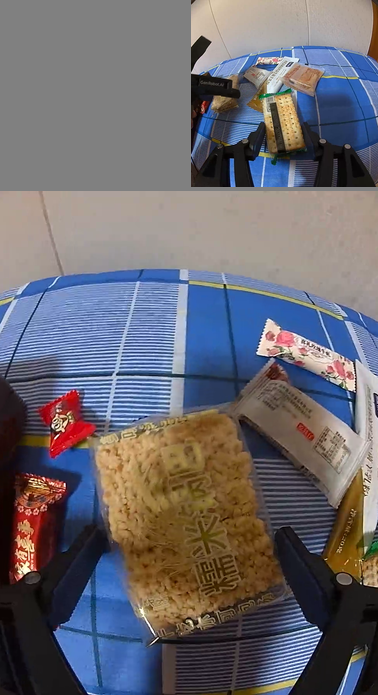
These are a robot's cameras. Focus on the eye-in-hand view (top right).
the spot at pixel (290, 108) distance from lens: 0.119m
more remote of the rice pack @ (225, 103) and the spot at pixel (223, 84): the rice pack @ (225, 103)
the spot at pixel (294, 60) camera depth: 0.223m
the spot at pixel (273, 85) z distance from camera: 0.169m
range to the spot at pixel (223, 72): 0.277m
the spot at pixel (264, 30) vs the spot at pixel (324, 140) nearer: the spot at pixel (324, 140)
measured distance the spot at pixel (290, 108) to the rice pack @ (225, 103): 0.128m
